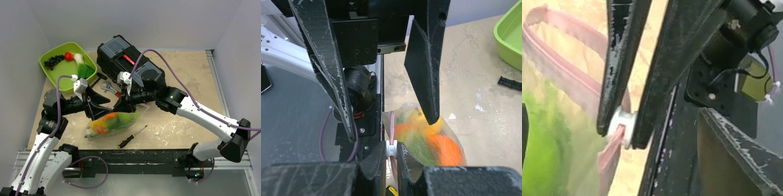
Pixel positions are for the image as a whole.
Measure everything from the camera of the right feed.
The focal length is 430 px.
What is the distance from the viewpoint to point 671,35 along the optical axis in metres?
0.149

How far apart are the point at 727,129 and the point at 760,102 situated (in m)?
0.548

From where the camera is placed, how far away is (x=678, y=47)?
0.493ft

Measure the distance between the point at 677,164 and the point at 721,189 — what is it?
423mm

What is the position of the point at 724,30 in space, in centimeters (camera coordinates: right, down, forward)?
(9.8, -9.4, 58.6)

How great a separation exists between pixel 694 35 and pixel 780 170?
0.068m

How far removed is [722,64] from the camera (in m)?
0.623

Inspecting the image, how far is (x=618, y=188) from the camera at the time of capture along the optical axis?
1.598ft

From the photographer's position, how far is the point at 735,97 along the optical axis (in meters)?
0.628

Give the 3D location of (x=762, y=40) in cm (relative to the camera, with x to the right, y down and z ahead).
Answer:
(14.2, -7.6, 55.3)

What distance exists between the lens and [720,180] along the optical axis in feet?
0.377

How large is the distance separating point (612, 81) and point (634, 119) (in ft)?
0.056

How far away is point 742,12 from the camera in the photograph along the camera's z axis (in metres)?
0.544

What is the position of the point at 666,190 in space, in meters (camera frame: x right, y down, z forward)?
(0.016, 0.104, 0.507)

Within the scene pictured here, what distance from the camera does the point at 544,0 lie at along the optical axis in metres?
0.588

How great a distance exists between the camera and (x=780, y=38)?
0.765 meters
